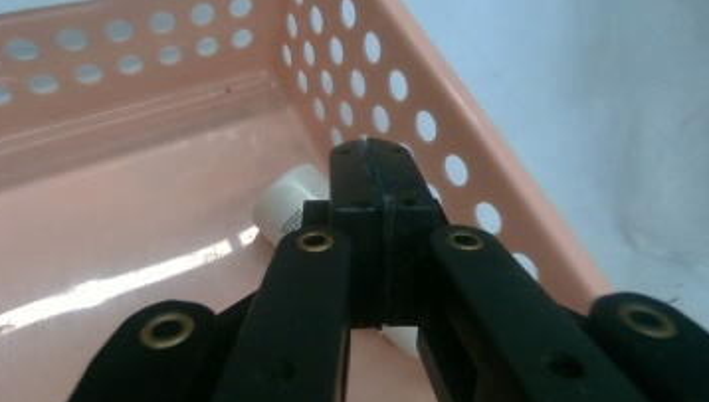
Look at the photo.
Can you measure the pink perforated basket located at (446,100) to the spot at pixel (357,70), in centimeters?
approx. 4.0 cm
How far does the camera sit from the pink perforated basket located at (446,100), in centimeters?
approx. 10.8 cm
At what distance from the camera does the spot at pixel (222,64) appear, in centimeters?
approx. 17.9 cm
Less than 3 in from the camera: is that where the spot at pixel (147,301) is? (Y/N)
N
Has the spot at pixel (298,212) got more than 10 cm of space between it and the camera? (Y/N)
Y
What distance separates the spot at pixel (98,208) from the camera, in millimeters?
approx. 155 mm
